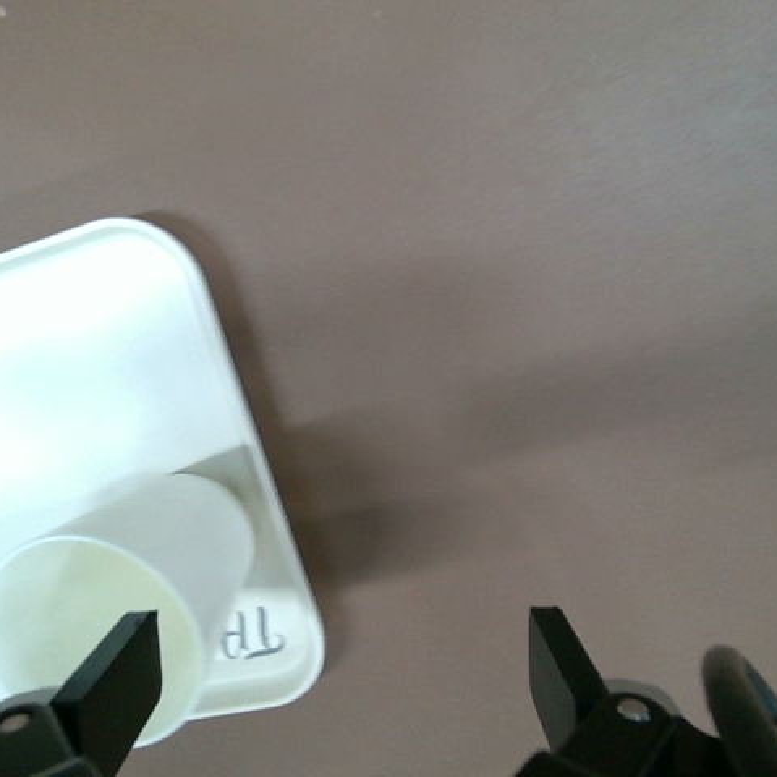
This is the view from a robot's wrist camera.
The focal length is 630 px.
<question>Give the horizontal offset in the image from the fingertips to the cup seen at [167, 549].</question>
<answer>Roughly 63 millimetres to the left.</answer>
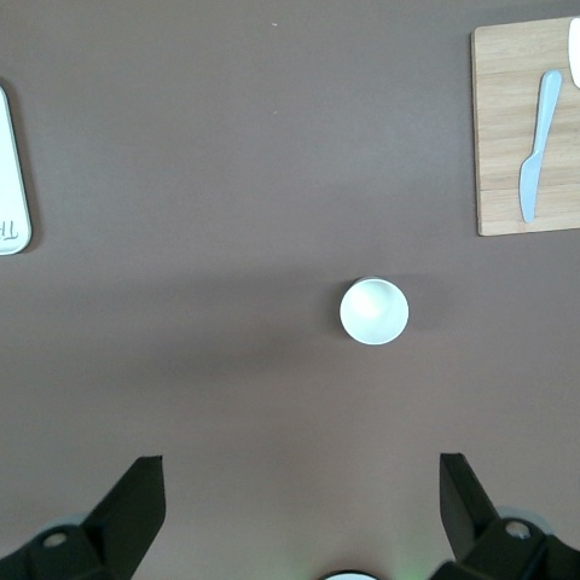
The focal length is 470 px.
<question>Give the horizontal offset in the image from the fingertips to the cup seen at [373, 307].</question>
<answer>Roughly 67 millimetres to the right.</answer>
